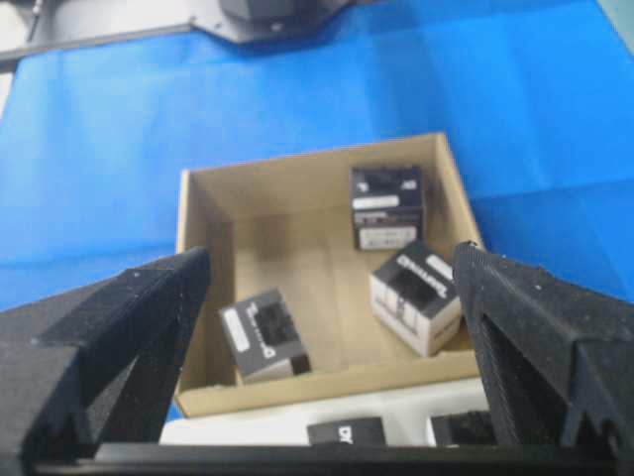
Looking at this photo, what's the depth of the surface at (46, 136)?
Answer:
Approximately 68.8 cm
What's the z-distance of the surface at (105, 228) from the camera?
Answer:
Approximately 59.4 cm
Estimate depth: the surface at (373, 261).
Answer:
Approximately 54.0 cm
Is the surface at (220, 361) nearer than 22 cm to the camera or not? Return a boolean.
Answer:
False
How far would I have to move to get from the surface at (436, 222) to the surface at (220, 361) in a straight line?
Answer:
Approximately 21.8 cm
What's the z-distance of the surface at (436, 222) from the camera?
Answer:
Approximately 55.9 cm
